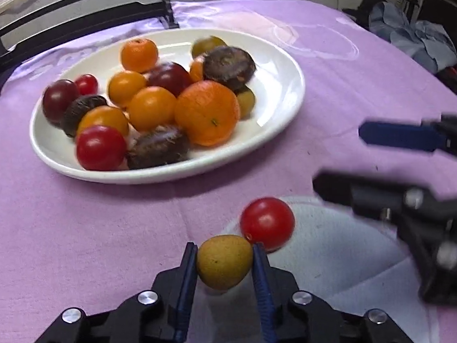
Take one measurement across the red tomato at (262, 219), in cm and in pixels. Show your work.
Real size ~ 2.9 cm
Endpoints: (244, 210), (291, 234)
Size in pixels = sqrt((291 - 244)**2 + (234 - 210)**2) = 53 px
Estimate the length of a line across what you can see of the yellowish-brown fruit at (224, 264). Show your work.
Real size ~ 2.6 cm
Endpoints: (224, 235), (224, 290)
Size in pixels = 290 - 235 = 55 px
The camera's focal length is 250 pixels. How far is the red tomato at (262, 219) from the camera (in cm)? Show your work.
Distance = focal length * real size / size in pixels = 250 * 2.9 / 53 = 13.7 cm
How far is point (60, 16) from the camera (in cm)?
67.0
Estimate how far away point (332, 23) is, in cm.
39.7
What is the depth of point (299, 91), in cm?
17.9
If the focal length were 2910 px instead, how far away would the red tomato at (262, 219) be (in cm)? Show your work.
Distance = focal length * real size / size in pixels = 2910 * 2.9 / 53 = 159.2 cm
